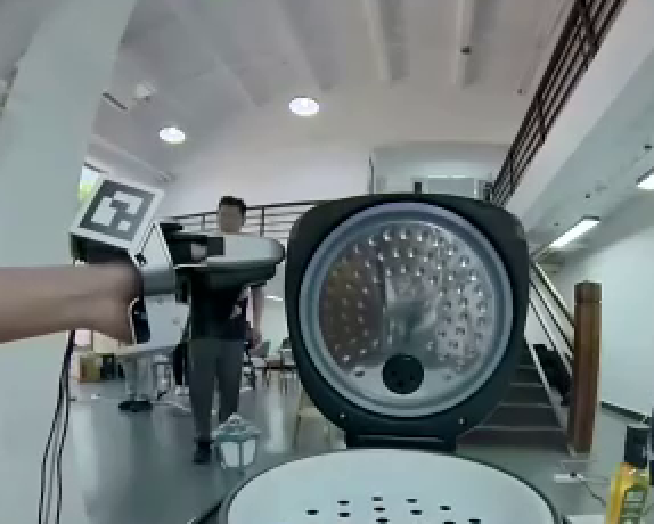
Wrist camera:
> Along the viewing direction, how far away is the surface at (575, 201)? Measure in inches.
140.0 inches
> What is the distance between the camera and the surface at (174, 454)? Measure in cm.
217.1 centimeters
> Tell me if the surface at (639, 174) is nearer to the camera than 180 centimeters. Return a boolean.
false
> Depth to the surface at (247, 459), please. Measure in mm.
488 millimeters
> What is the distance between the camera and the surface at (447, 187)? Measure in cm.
785.8 centimeters
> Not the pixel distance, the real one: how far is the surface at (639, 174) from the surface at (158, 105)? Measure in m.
8.728 meters
